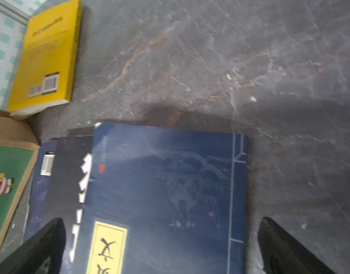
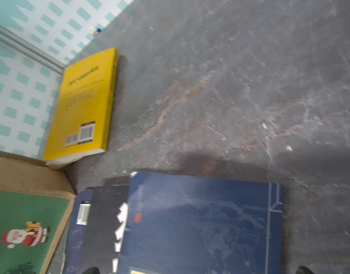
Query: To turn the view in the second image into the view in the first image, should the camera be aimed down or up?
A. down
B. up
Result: A
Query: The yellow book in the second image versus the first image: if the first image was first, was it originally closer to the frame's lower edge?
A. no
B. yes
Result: A
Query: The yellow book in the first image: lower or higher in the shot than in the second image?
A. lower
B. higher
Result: B
